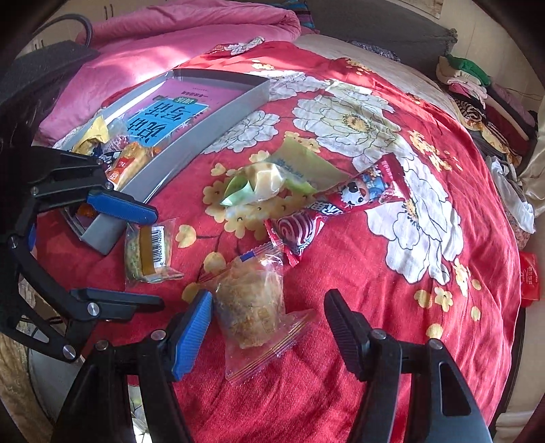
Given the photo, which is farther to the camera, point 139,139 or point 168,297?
point 139,139

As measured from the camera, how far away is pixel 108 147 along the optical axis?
0.170m

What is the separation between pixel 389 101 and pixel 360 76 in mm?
130

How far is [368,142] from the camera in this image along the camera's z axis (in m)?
0.207

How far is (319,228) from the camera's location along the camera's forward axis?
0.145 m

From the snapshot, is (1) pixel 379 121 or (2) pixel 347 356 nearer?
(2) pixel 347 356

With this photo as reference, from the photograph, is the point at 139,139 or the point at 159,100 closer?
the point at 139,139

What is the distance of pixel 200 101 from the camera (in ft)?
0.822

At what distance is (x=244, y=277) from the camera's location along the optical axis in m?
0.118

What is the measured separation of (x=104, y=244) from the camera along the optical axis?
0.140 meters

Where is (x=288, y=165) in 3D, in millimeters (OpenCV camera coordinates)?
(16, -64, 176)

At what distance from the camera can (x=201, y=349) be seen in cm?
11.4

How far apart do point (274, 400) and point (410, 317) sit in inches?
4.31

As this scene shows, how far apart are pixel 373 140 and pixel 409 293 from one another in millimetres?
180

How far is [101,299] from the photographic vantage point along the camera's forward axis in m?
0.079

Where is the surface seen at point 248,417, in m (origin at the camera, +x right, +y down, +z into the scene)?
(-0.013, 0.107, 0.091)

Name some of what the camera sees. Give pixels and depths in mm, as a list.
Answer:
- crumbly cookie (250, 300): 109 mm
- grey box (191, 136): 178 mm

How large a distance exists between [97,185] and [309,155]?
0.559ft
